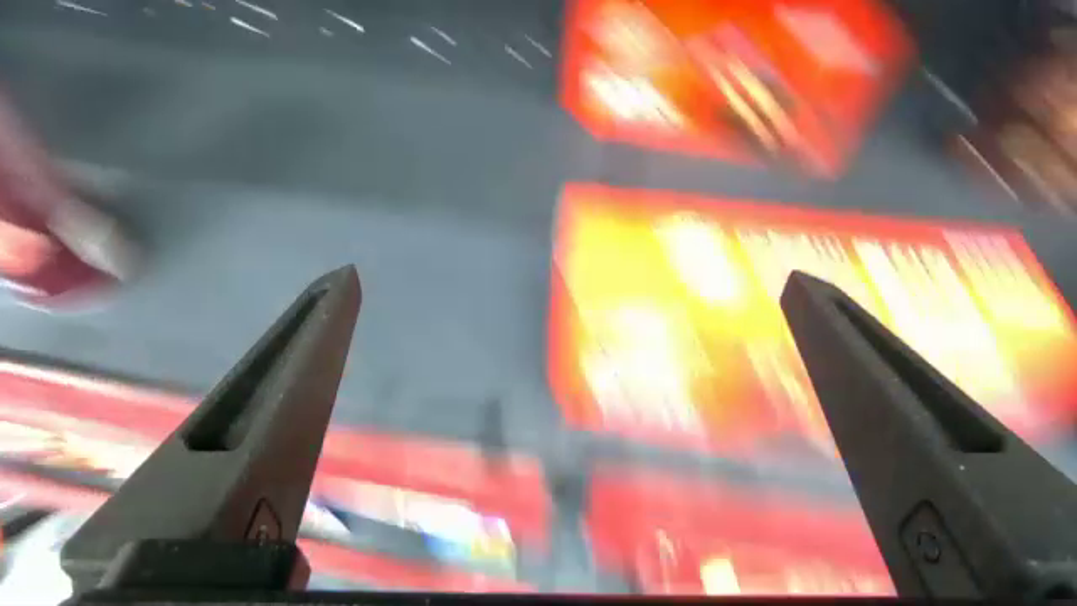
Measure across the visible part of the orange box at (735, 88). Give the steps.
Real span ~ 25.1 cm
Edges: (561, 88), (892, 88)
Apparent span = 892 - 561 = 331 px
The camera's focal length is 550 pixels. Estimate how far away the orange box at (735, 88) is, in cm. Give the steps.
Distance = focal length * real span / apparent span = 550 * 25.1 / 331 = 41.7 cm
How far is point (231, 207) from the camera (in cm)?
36.7
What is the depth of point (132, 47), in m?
0.46
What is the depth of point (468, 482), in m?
0.28
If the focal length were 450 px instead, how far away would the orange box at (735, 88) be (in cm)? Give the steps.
Distance = focal length * real span / apparent span = 450 * 25.1 / 331 = 34.1 cm
